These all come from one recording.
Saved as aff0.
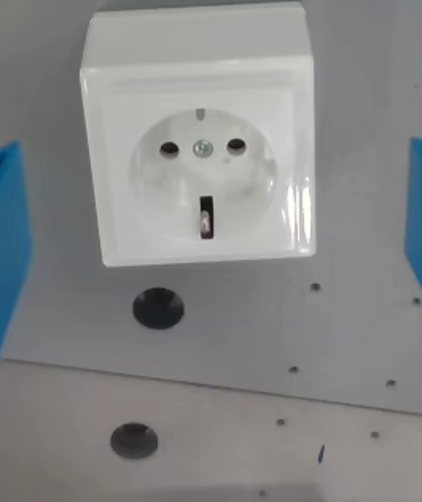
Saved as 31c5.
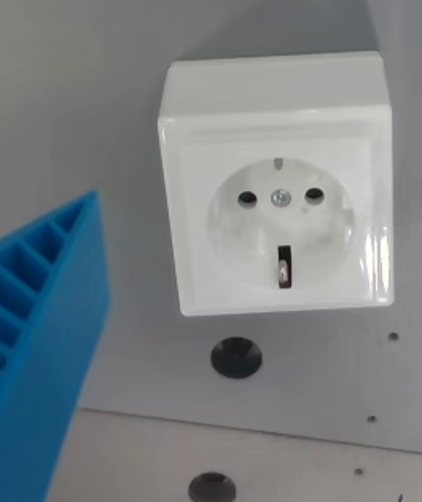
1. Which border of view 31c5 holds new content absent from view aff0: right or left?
left
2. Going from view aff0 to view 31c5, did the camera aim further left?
yes
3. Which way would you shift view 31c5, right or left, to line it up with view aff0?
left
